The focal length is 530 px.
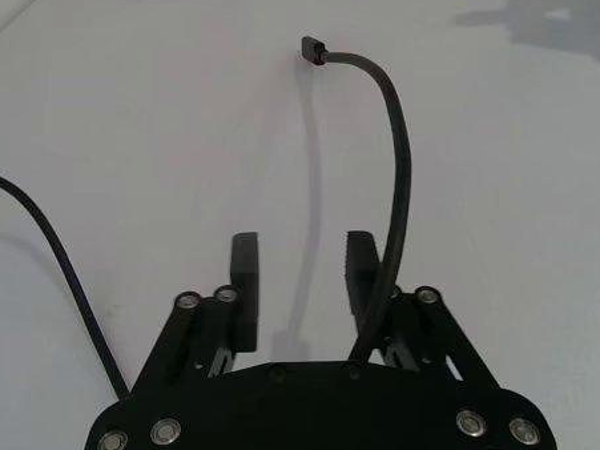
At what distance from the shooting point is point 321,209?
23.1cm

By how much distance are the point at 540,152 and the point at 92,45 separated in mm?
266

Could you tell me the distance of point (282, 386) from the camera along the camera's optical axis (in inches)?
4.37

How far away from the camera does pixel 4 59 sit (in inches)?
12.91

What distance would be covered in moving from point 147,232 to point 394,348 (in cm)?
13.4

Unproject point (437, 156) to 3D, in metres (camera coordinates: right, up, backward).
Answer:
(0.063, 0.032, -0.243)

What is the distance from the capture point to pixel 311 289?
0.688ft

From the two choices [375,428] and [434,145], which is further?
[434,145]

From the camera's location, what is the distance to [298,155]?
0.250 meters

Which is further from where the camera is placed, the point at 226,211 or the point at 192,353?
the point at 226,211

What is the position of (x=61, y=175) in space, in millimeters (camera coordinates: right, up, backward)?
(-120, 25, -260)

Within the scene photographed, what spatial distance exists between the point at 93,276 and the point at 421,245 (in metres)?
0.140

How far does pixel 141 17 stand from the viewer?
33.2cm

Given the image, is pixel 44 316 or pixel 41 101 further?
pixel 41 101

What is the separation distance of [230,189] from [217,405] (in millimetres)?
147

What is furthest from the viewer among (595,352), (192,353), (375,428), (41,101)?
(41,101)

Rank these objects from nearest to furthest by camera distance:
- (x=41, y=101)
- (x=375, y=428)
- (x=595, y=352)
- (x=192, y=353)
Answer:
(x=375, y=428), (x=192, y=353), (x=595, y=352), (x=41, y=101)

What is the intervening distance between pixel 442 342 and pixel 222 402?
0.198 feet

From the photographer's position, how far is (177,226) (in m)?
0.234

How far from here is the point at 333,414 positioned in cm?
10.5

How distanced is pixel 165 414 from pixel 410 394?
0.050 m

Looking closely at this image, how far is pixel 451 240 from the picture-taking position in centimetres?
21.8

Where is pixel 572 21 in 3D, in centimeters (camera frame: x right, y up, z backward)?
(15.0, 11.2, -28.5)
